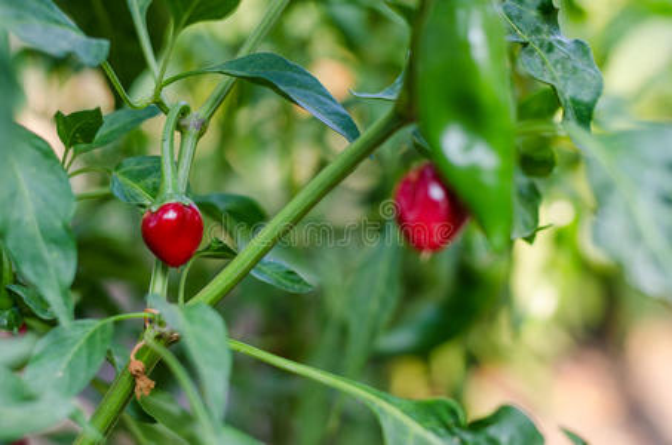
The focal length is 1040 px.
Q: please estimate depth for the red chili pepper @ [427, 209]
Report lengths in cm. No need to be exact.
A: The depth is 31 centimetres.
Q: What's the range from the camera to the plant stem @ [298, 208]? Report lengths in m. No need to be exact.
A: 0.30 metres.
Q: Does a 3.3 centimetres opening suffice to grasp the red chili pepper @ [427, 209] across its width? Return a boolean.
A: True
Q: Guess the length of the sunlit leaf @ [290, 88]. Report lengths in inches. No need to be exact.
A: I'd put the sunlit leaf @ [290, 88] at 2 inches.
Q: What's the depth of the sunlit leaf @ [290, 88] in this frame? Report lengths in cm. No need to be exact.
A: 31 centimetres.
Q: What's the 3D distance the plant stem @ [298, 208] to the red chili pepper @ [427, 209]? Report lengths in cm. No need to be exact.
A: Around 4 centimetres.
